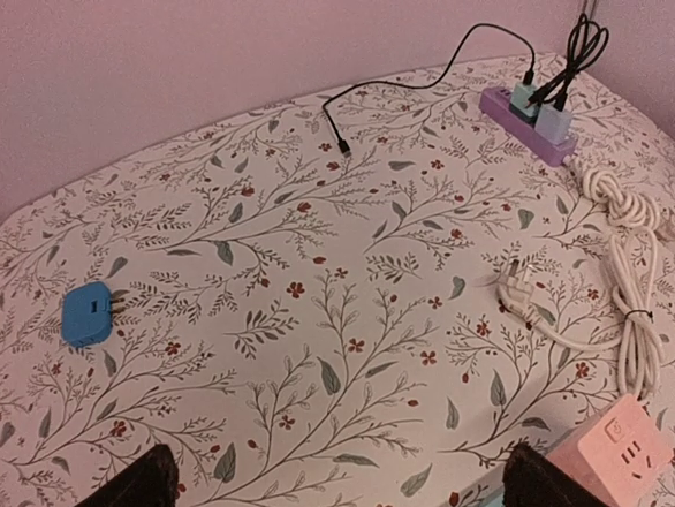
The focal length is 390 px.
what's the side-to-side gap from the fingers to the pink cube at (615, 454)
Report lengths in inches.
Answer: 6.6 inches right
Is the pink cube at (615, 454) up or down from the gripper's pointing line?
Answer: down
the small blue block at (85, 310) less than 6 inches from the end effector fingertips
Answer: no
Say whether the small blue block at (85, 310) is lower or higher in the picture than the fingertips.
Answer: higher
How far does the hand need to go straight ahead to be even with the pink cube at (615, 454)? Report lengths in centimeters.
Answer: 5.6 centimeters
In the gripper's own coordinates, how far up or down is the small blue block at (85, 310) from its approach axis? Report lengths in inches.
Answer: 3.6 inches down
